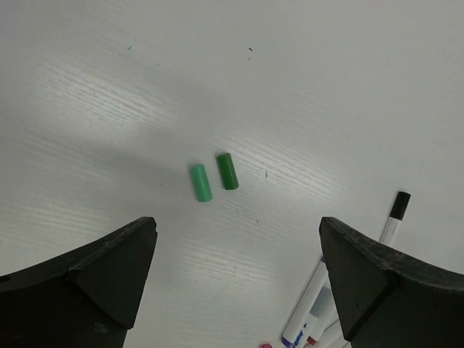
* **the green cap seen at (198,170) left or right of hand:** left
* **gripper advance to level with the green cap seen at (198,170) (centimeters):** 8.6
